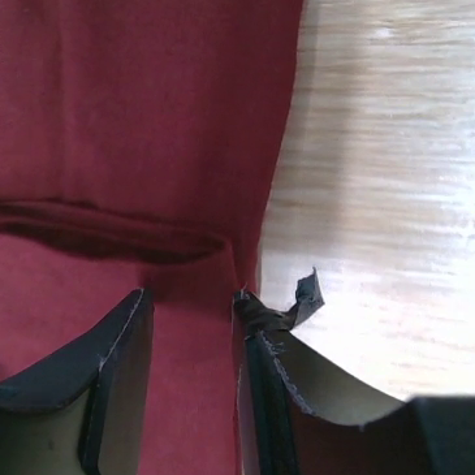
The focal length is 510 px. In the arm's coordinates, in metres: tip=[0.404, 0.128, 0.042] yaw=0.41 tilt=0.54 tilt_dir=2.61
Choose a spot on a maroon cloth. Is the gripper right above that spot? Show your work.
Maroon cloth: at (34, 116)
Spot straight below the gripper: (198, 287)
Offset right in the image ≈ -0.056 m
Offset up in the image ≈ 0.047 m
Image right, in the arm's axes = (cos(yaw), sin(yaw)) = (cos(0.41), sin(0.41)) = (0.917, 0.399)
Image up, in the arm's axes = (-sin(yaw), cos(yaw)) = (-0.399, 0.917)
Move = offset right · image right + offset up · image up = -0.056 · (0.917, 0.399) + 0.047 · (-0.399, 0.917) = (-0.070, 0.021) m
Target = tip + move = (0.404, 0.128) + (-0.070, 0.021) = (0.334, 0.149) m
Distance to move = √((-0.070)² + 0.021²) = 0.073 m
Lined up (within 0.02 m)? 0.073 ≥ 0.02, so no
